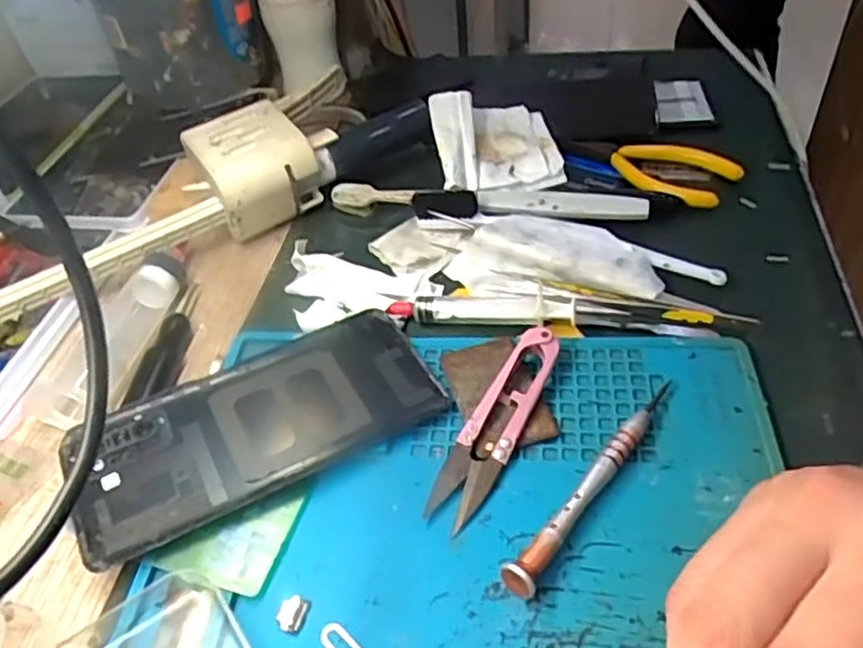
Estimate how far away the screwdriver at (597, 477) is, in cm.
27.2
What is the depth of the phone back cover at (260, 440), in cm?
30.4
